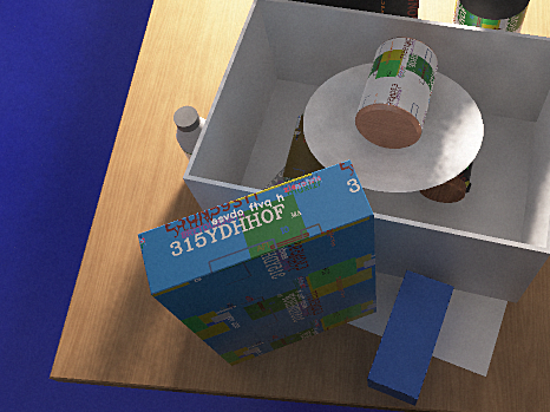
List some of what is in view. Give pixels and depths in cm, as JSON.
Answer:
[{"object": "plate", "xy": [386, 165], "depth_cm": 68.9}, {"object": "box", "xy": [268, 265], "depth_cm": 51.6}, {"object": "block", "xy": [410, 338], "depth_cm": 68.3}]

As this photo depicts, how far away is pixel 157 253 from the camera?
0.507 metres

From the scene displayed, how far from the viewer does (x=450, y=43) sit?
0.732 meters

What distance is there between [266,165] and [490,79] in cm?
31.6

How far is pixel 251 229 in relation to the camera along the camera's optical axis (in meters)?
0.503

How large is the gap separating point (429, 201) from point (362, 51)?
0.213 meters

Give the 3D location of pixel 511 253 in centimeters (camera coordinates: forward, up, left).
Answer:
(60.6, -4.7, -23.3)

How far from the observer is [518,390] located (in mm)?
695

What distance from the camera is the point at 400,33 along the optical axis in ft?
2.442

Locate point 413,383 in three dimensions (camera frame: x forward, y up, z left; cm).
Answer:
(66.3, -18.7, -14.7)

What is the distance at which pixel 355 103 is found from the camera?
0.748 metres

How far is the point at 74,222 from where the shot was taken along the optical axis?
70.55 inches

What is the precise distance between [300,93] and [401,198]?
220 millimetres

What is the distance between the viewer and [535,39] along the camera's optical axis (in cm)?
68.4

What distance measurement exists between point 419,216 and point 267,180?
209mm
